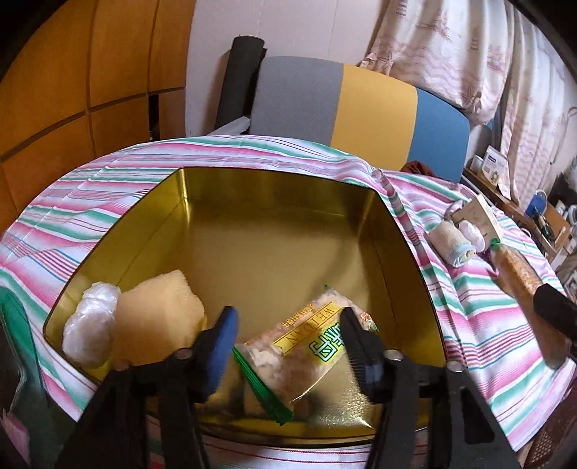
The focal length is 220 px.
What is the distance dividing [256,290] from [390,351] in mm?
138

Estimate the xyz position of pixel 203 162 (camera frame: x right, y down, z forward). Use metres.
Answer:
(-0.168, -0.182, 0.400)

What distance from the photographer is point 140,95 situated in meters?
0.63

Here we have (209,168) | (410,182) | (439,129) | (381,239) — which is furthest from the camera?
(439,129)

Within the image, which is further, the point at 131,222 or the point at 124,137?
the point at 124,137

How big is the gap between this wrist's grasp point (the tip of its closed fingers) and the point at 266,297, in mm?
62

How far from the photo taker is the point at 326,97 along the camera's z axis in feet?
2.58

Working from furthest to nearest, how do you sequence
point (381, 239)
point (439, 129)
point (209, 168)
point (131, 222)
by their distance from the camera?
point (439, 129), point (209, 168), point (381, 239), point (131, 222)

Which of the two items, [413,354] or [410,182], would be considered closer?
[413,354]

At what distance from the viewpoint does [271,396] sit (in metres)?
0.11

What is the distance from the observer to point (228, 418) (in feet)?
0.36

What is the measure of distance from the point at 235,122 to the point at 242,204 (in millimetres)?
711

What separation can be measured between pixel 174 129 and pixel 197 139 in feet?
2.68

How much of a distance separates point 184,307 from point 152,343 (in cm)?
3.0

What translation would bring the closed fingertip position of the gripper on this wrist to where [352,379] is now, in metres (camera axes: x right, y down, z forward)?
(0.049, 0.060, 0.009)

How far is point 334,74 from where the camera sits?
734mm

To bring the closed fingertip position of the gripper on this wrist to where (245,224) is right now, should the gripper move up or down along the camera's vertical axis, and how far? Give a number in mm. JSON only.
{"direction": "up", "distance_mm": 68}

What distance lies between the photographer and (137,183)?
328 millimetres

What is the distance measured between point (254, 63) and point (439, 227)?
3.561 ft

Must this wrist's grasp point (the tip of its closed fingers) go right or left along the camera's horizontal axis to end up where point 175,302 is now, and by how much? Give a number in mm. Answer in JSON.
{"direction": "left", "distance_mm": 64}

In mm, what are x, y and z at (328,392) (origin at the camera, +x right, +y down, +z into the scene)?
(29, 98, 130)

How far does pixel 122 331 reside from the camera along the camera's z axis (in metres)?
0.10

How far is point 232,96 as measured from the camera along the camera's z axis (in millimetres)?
873

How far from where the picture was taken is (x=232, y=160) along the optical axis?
41.2 cm

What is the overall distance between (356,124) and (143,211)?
0.93 metres

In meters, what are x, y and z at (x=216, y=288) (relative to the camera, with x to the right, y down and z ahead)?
(-0.064, 0.033, 0.191)

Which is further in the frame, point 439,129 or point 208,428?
point 439,129
